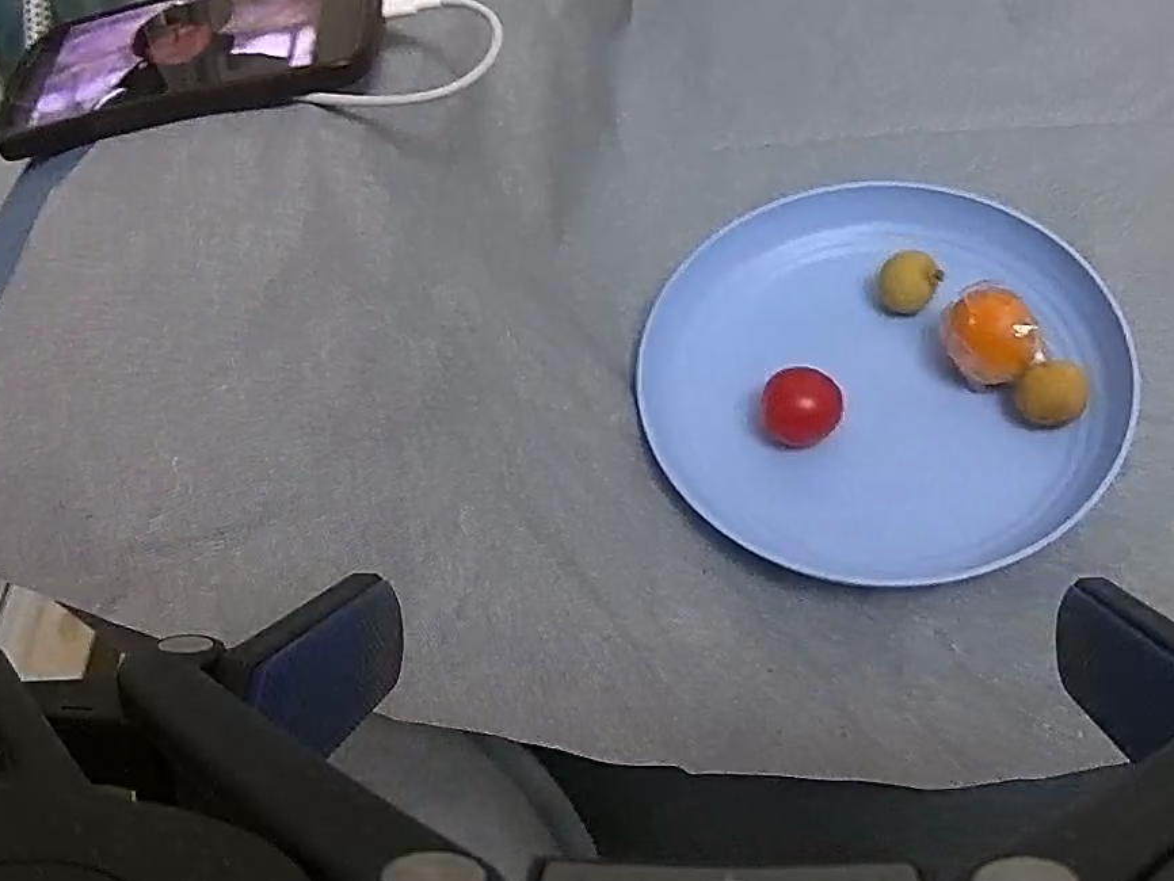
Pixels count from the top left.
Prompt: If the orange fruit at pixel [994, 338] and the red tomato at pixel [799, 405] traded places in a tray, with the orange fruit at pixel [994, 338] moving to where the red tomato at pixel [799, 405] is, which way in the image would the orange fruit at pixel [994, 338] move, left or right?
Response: left

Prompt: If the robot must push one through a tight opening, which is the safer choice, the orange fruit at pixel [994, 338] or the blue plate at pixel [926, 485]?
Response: the orange fruit

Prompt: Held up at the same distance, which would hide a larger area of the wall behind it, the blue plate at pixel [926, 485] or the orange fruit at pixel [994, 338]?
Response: the blue plate

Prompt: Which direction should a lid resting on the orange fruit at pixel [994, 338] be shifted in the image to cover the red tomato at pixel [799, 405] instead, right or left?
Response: left

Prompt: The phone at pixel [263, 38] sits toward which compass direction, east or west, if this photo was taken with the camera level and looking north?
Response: west

